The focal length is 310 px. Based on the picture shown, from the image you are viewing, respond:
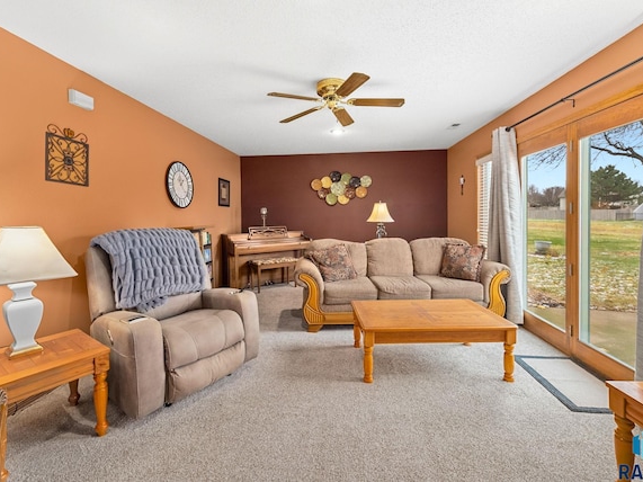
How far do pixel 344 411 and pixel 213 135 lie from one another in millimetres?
3994

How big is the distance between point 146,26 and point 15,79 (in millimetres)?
960

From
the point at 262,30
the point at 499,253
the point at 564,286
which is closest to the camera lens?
the point at 262,30

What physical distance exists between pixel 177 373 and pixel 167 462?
1.56 feet

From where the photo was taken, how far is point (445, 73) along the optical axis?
2660 mm

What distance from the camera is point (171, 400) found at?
184cm

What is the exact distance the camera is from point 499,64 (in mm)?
2528

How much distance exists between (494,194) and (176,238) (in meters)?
3.45

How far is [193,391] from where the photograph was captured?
190 centimetres

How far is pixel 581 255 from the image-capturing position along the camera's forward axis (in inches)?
106

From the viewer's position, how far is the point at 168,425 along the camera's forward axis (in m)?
1.73

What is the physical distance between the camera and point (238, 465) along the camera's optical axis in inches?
57.3

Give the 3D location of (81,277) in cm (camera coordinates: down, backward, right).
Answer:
(30, -241, -197)

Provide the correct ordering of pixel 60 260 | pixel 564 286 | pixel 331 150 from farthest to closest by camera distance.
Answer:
pixel 331 150 → pixel 564 286 → pixel 60 260

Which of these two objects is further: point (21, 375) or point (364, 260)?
point (364, 260)

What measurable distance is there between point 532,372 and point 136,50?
12.4ft

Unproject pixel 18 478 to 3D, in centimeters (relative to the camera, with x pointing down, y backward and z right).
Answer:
(109, -134, -139)

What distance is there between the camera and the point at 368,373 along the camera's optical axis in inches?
87.5

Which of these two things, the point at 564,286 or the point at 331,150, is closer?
the point at 564,286

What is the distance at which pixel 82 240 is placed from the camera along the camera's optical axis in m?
2.42

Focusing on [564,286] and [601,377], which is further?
[564,286]

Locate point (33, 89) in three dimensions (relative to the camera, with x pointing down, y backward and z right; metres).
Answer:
(-1.05, -2.03, -2.00)

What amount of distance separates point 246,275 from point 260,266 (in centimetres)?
41
